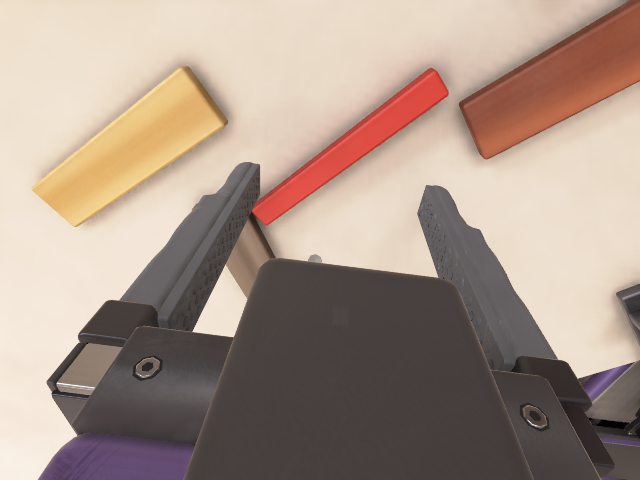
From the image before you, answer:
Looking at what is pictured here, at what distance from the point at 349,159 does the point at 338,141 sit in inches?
0.46

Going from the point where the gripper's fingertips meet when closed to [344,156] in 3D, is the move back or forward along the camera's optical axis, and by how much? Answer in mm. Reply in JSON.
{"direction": "forward", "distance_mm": 19}

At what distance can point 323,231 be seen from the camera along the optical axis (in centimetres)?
23.0

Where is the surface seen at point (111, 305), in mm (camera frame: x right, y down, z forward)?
(-48, 15, 77)

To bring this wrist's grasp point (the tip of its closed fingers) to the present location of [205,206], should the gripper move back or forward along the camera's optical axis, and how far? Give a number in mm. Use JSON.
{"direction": "back", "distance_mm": 44}

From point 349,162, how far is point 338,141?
1.3cm

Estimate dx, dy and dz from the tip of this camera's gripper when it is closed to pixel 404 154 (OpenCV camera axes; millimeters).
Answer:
(39, -25, 29)

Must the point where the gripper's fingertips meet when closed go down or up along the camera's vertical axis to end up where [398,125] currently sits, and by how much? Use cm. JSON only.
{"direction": "up", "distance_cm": 3.5}

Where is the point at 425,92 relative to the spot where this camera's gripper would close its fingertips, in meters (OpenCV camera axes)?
(0.042, -0.048, -0.002)

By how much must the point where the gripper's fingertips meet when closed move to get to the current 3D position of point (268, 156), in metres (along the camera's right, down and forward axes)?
(-0.042, -0.025, 0.035)

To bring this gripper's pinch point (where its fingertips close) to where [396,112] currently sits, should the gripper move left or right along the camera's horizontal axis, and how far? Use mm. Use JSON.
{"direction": "right", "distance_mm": 29}

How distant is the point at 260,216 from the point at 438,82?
12.5 centimetres

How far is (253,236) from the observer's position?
0.224 metres

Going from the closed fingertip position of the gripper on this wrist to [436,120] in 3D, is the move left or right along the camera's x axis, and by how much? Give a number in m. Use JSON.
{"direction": "right", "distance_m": 0.054}

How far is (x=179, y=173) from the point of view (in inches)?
8.37

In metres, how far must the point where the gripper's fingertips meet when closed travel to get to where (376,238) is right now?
0.074

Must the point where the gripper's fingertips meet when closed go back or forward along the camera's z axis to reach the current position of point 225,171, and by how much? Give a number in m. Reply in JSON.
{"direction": "forward", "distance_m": 0.043}

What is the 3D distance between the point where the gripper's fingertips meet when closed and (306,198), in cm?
5.3

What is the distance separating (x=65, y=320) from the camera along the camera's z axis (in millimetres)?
305

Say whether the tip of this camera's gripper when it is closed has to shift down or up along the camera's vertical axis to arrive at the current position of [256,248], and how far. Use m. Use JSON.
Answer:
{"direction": "down", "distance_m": 0.031}
